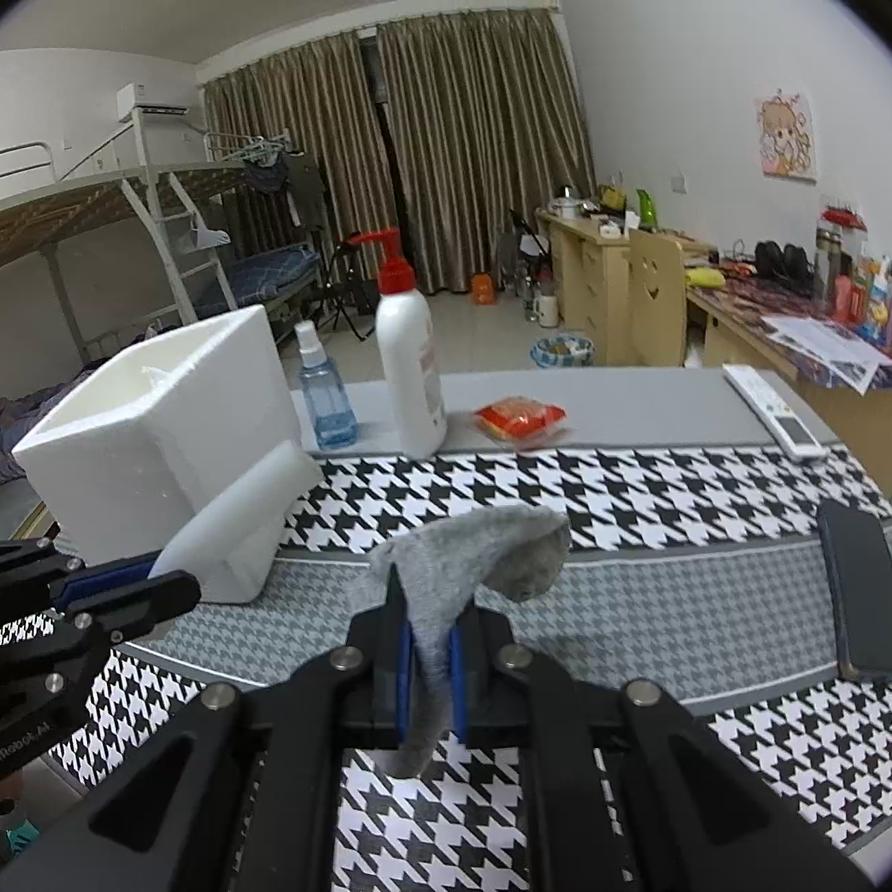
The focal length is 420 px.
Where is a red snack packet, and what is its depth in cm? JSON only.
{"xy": [521, 419], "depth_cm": 36.7}
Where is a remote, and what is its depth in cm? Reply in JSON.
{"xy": [771, 412], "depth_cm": 32.8}
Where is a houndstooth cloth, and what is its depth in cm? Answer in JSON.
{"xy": [634, 495], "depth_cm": 30.4}
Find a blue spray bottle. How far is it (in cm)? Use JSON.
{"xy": [325, 398], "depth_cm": 39.2}
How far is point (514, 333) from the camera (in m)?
2.61
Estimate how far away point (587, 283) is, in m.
1.78
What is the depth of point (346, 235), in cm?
335.5
